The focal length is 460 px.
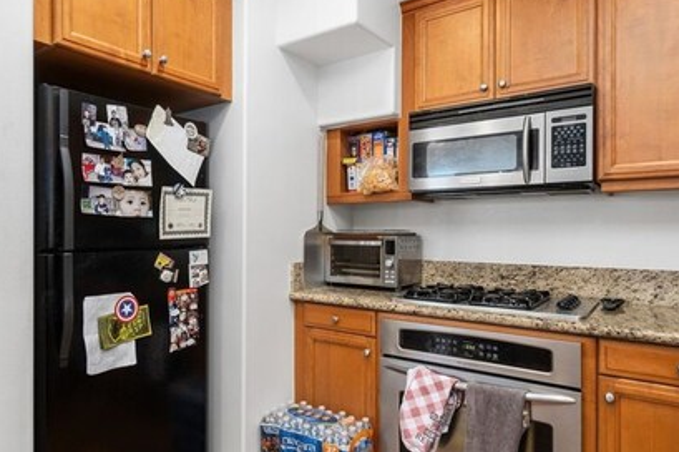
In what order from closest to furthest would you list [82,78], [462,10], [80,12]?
[80,12]
[82,78]
[462,10]

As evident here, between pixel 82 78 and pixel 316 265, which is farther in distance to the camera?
pixel 316 265

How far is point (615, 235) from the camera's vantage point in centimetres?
231

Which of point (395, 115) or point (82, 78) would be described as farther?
point (395, 115)

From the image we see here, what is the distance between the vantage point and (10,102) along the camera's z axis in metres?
1.31

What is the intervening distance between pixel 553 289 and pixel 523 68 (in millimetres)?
1064

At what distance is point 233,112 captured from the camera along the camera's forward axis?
210 cm

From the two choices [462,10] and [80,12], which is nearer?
[80,12]

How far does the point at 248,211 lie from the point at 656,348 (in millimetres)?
1586

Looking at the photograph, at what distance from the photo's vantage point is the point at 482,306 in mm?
1979

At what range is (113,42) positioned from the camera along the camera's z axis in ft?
5.31

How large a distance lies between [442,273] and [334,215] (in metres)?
0.69

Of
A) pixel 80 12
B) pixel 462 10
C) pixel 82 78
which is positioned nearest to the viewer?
pixel 80 12

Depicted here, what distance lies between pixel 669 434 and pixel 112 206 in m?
2.02

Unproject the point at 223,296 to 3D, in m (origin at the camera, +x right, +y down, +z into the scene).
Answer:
(-0.56, 0.33, 2.14)

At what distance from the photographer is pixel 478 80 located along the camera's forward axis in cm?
230

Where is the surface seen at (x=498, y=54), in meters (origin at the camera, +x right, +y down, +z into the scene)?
(0.72, -0.80, 2.25)

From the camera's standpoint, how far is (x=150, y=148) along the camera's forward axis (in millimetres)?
1741

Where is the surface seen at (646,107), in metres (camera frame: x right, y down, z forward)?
(1.20, -0.47, 2.00)

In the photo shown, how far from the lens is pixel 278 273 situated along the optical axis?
7.54ft

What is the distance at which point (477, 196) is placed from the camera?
2493 millimetres

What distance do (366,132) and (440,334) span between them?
1.24 m

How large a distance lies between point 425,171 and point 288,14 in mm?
1036
